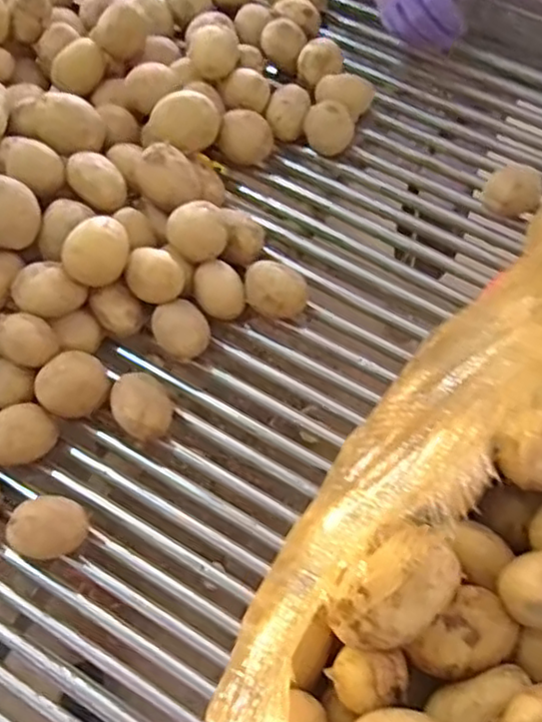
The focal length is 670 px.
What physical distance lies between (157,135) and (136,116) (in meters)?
0.076

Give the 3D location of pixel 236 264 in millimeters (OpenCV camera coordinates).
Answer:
(-35, -98, 728)

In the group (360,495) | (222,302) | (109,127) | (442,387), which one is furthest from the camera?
(109,127)

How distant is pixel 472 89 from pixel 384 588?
76.5 cm

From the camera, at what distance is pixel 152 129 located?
2.501ft

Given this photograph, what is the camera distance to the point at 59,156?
729 mm

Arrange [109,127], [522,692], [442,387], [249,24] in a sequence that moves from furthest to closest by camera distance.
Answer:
[249,24] > [109,127] > [442,387] > [522,692]

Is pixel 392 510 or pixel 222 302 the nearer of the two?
pixel 392 510

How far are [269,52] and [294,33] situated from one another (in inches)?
1.47

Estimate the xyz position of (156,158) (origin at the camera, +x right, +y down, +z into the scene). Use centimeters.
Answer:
(-11.6, -20.3, 72.8)

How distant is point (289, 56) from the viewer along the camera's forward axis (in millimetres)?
857

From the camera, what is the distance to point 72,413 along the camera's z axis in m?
0.660

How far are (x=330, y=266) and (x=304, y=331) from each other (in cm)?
12.2

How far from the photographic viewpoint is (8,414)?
2.127 feet

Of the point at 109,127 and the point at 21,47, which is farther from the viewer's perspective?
the point at 21,47

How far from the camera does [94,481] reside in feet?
2.192

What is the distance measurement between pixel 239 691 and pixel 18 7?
0.798m

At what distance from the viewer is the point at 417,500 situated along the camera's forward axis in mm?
397

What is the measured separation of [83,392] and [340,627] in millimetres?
366

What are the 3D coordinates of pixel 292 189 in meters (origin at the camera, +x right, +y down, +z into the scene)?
(0.028, -0.196, 0.818)

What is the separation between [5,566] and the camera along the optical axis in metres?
0.618

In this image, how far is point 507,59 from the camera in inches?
35.41

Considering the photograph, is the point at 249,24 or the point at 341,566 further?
the point at 249,24
